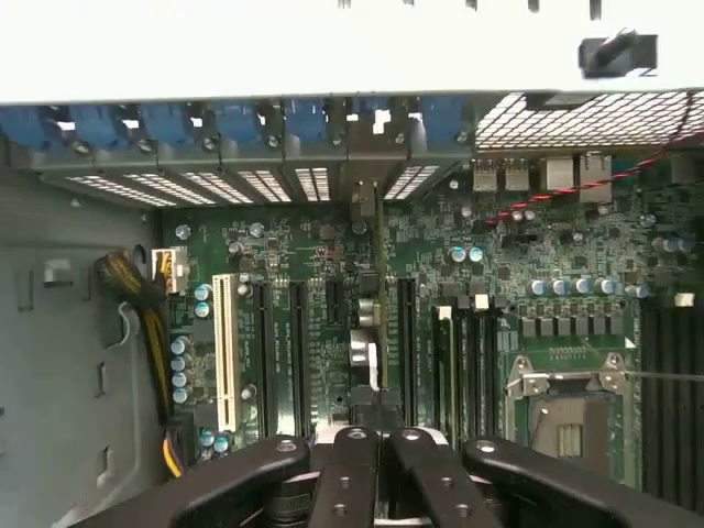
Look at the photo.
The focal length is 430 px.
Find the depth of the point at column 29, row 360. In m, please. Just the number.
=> 0.146
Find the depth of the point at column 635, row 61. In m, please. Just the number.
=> 0.101
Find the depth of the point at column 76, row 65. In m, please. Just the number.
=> 0.097
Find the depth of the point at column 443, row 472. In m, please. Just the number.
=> 0.093
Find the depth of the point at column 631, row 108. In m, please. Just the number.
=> 0.162
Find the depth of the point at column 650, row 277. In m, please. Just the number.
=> 0.254
